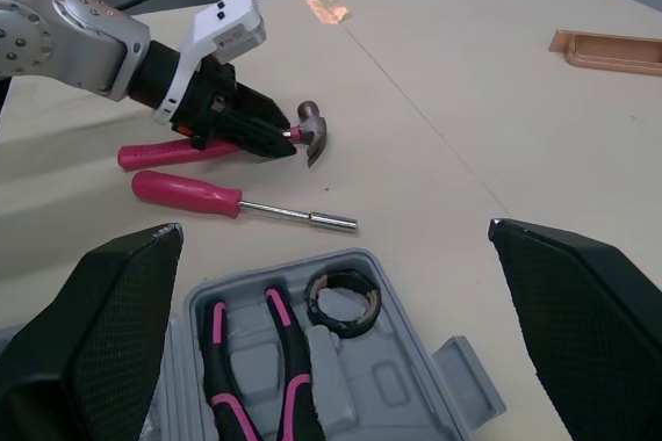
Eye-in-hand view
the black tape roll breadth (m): 0.04
